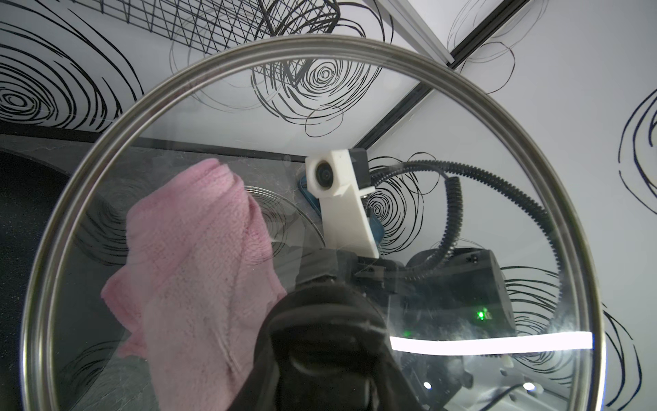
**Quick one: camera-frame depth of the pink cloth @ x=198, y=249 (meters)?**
0.118 m.

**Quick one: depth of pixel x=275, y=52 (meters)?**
0.132 m.

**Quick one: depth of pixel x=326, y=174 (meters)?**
0.175 m.

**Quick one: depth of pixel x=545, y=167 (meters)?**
0.124 m.

